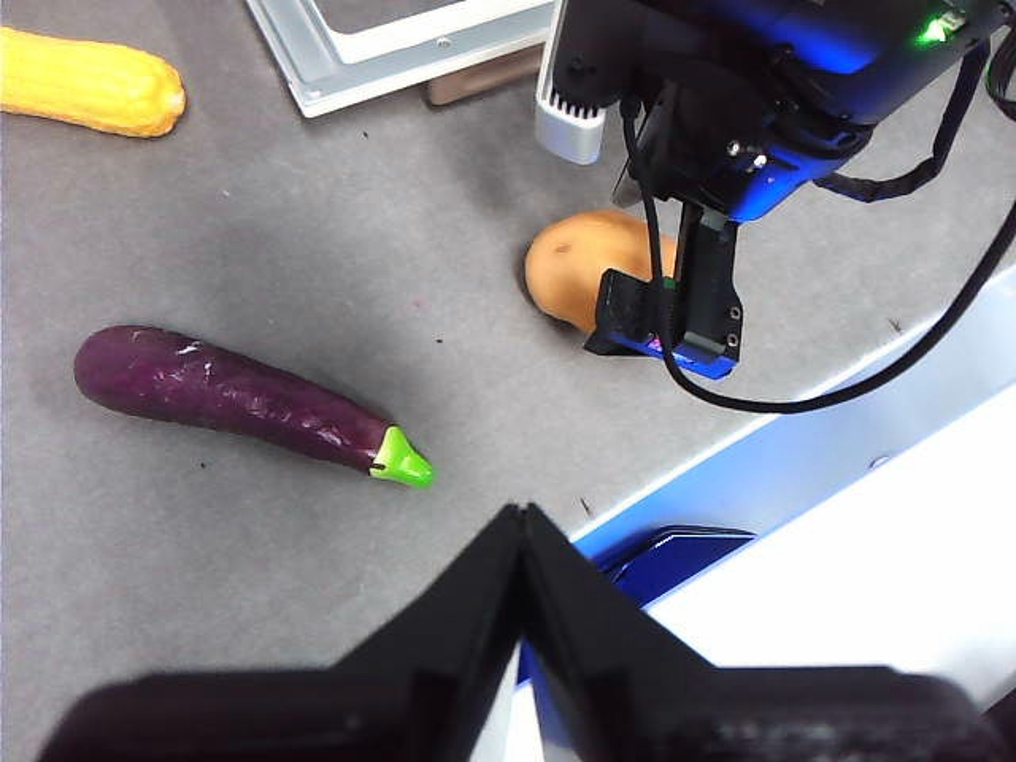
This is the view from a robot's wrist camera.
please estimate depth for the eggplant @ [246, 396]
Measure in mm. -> 319 mm or so.
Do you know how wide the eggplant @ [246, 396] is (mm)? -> About 33 mm, judging by the image.
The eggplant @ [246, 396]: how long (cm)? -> 15.3 cm, roughly.
